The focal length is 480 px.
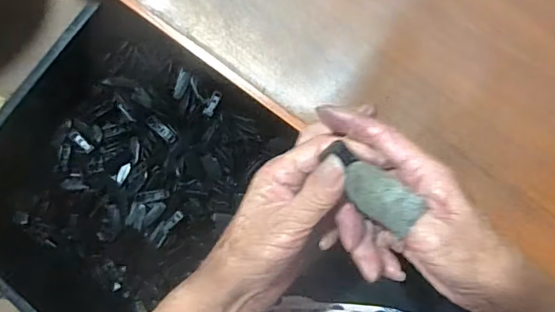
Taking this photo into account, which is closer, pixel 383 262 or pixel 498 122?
pixel 383 262

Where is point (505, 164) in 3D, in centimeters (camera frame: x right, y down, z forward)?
(18.4, 0.7, 38.4)

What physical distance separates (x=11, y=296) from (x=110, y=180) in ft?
0.769

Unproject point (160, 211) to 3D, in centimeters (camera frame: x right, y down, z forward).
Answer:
(-20.5, 9.7, 83.1)

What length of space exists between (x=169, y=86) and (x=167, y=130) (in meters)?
0.076

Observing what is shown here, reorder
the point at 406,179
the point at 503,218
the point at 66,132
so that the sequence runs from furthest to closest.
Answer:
the point at 66,132
the point at 503,218
the point at 406,179

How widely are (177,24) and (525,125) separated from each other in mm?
299

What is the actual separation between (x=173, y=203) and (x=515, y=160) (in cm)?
59.1

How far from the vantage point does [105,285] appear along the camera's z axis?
90.1 cm

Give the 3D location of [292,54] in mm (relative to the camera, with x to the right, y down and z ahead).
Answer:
(13, -85, 398)

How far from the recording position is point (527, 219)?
0.380m

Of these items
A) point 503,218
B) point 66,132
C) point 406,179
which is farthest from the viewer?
point 66,132

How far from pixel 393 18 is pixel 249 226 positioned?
218 mm

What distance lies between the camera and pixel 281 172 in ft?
0.978

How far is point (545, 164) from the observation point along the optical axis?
380 millimetres

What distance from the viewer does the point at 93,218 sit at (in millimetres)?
862

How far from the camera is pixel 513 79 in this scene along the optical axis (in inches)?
15.18

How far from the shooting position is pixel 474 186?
0.386 meters

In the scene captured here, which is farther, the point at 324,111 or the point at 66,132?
the point at 66,132

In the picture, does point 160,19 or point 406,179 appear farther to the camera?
point 160,19

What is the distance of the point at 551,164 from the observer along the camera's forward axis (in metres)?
0.380

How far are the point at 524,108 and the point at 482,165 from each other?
0.187 feet

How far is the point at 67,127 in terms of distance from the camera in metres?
0.842
